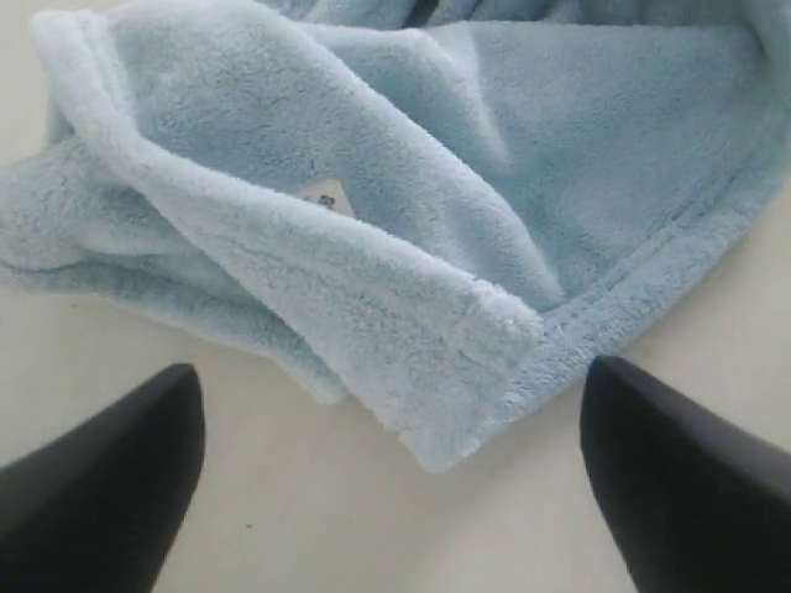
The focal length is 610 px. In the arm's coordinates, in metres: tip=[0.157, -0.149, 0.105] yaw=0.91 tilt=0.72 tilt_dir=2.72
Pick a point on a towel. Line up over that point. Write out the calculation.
Towel: at (429, 204)
Where the gripper would land: (450, 451)
Offset right in the picture ≈ -0.006 m
Offset up in the picture ≈ 0.087 m
Picture right, in the arm's axes = (cos(yaw), sin(yaw)) = (cos(0.91), sin(0.91)) = (0.614, 0.790)
Picture up, in the arm's axes = (-sin(yaw), cos(yaw)) = (-0.790, 0.614)
Move = offset right * picture right + offset up * picture up = -0.006 * (0.614, 0.790) + 0.087 * (-0.790, 0.614) = (-0.072, 0.049) m
Goal = tip + move = (0.157, -0.149) + (-0.072, 0.049) = (0.085, -0.100) m
Length of the move = sqrt((-0.072)^2 + 0.049^2) = 0.087 m
Already lined up (within 0.02 m)? 0.087 >= 0.02, so no
